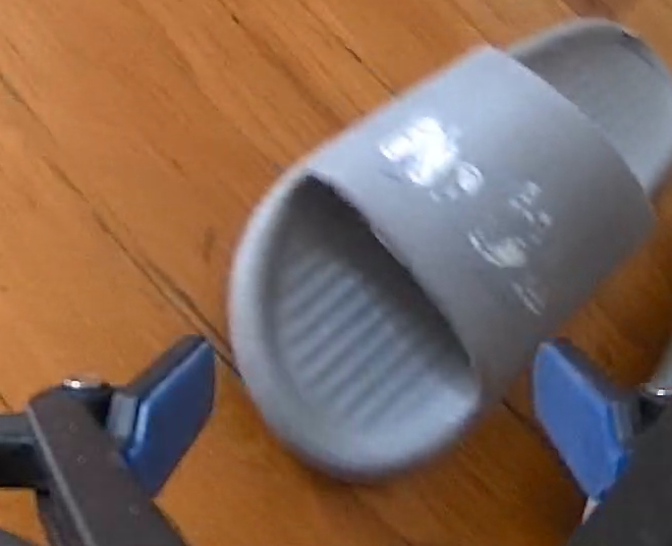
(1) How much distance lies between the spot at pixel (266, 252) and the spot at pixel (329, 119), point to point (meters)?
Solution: about 0.075 meters
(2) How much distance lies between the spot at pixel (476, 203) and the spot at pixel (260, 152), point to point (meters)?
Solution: about 0.089 meters
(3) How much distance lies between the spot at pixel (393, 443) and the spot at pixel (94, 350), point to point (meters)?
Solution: about 0.097 meters
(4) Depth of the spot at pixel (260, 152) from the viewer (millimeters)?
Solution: about 273 millimeters
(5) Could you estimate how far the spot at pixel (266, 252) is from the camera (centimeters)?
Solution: about 23.8 centimeters
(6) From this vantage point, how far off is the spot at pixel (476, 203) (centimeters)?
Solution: about 22.2 centimeters
